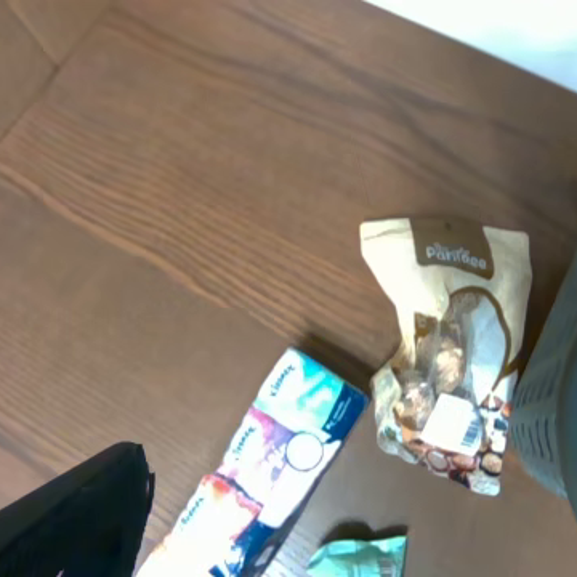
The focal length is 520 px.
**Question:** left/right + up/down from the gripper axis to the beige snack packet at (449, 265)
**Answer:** 7.6 centimetres right, 9.6 centimetres down.

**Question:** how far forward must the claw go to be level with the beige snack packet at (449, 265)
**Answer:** About 31.5 centimetres.

